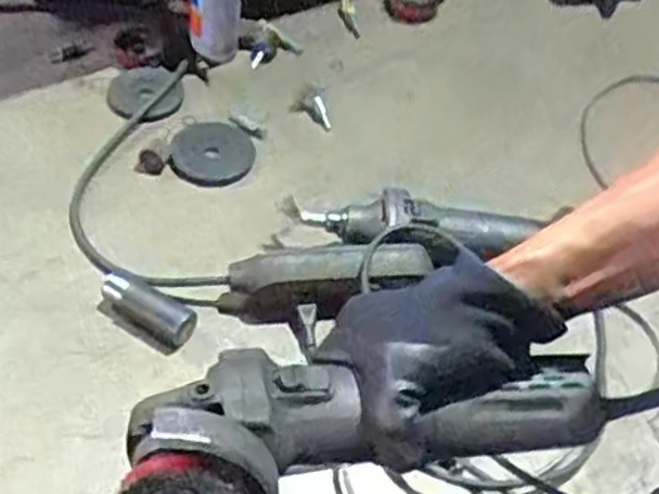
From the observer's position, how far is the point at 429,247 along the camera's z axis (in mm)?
786

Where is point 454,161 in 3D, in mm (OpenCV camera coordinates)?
(142, -97, 975)

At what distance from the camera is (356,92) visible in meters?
0.99

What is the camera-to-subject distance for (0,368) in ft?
2.28

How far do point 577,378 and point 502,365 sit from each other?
5.4 centimetres

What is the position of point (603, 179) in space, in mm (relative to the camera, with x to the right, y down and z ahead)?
(328, -80, 1042)

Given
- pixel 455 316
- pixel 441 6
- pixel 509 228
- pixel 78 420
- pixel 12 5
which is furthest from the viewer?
pixel 441 6

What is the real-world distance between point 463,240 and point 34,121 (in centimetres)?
47.1

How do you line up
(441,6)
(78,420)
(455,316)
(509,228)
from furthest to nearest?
(441,6) → (509,228) → (78,420) → (455,316)

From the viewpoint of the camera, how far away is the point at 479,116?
40.34 inches

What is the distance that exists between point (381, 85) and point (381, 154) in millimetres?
104

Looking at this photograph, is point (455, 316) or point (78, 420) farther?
point (78, 420)

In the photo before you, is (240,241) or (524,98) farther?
(524,98)

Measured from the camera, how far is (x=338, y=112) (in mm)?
971

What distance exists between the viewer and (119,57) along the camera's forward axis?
0.98 meters

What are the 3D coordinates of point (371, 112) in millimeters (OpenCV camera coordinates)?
(47, -156, 990)

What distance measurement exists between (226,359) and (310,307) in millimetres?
283

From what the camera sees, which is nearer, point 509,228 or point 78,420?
point 78,420

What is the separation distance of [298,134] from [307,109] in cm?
3.5

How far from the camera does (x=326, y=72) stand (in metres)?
1.00

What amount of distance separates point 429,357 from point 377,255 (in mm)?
323

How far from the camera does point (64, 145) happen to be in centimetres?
86.6

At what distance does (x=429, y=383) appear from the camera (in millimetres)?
442
